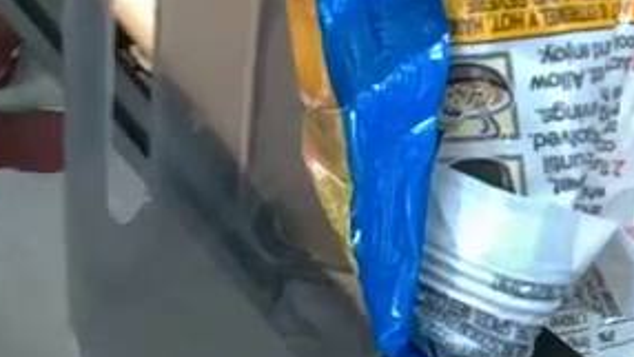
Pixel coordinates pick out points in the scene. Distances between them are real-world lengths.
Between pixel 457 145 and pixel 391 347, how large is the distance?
0.075 feet

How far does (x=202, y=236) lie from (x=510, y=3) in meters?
0.179

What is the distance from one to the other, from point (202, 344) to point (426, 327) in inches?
7.35

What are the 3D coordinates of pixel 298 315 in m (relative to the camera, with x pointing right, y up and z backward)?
(-0.006, -0.046, -0.241)

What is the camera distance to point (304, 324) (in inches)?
9.51

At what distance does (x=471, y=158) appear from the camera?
0.251ft

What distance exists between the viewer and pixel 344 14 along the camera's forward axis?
75 mm

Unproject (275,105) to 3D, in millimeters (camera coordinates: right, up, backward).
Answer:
(-12, 22, -219)

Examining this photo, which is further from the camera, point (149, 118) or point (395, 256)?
point (149, 118)

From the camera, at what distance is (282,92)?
217 mm

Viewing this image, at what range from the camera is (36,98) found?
1.104m

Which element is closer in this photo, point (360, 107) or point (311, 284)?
point (360, 107)

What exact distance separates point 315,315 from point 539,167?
0.559 ft

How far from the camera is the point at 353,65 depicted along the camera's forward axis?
74 mm

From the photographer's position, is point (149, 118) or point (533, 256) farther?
point (149, 118)

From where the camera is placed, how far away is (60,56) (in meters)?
0.231

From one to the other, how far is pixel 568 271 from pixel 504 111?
0.019 m

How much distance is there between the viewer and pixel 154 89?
8.99 inches

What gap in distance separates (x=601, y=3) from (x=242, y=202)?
16.7 cm

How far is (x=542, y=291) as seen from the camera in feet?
0.249

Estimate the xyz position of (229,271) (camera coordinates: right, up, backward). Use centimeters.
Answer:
(-2.9, -3.1, -24.2)
